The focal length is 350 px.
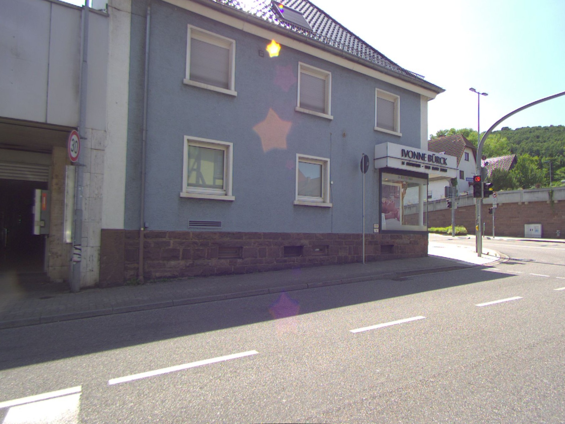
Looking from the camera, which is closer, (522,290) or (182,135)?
(522,290)

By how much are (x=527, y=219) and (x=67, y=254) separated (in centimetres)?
4011

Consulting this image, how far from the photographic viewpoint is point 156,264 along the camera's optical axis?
27.0 feet

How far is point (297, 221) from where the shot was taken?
34.1 feet

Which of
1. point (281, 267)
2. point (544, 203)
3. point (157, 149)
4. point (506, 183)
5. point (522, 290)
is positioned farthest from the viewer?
point (506, 183)

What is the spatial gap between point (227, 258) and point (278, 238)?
5.35 ft

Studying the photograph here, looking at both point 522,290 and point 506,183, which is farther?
point 506,183

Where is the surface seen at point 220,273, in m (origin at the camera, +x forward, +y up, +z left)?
(9.09, -1.54, 1.62)

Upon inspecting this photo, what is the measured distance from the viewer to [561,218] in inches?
1280

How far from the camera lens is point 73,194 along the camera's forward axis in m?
7.31

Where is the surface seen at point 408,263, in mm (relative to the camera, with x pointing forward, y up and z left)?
(10877, -1572, -3971)

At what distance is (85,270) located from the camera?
24.4 ft

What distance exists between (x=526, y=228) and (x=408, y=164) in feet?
100

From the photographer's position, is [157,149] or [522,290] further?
[157,149]

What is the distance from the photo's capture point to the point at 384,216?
1320 cm

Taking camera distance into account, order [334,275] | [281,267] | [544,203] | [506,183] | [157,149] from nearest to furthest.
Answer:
[157,149]
[334,275]
[281,267]
[544,203]
[506,183]

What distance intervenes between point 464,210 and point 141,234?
40975mm

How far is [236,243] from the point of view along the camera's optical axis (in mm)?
9317

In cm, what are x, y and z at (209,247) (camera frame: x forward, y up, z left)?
(889, -86, 185)

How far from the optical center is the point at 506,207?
121ft

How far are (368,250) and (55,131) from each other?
9434 mm

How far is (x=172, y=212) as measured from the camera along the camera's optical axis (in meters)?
8.48

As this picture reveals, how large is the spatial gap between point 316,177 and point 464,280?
5.08m
